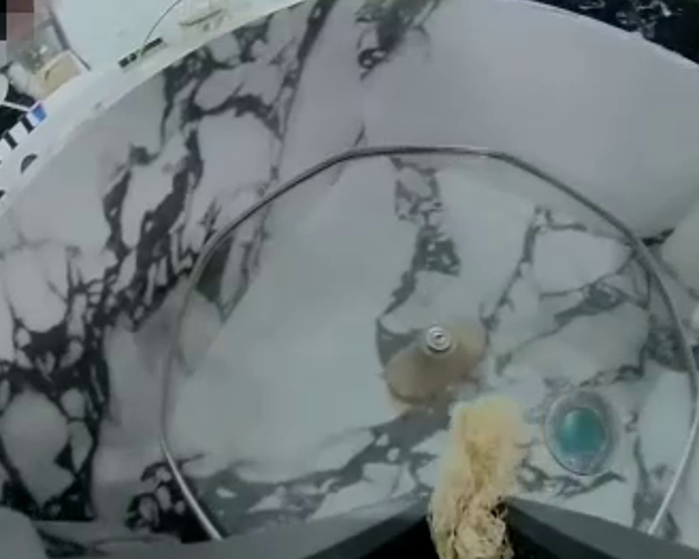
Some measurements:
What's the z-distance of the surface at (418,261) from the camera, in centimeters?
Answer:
It's 26.2 centimeters away.
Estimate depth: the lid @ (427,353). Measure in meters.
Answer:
0.180 meters.
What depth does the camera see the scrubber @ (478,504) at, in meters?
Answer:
Its depth is about 0.070 meters.
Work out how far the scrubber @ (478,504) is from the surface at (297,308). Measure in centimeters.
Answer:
It comes to 20.3 centimeters.
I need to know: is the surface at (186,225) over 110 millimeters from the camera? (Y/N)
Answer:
Y.
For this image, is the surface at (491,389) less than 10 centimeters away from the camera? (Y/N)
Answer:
N.
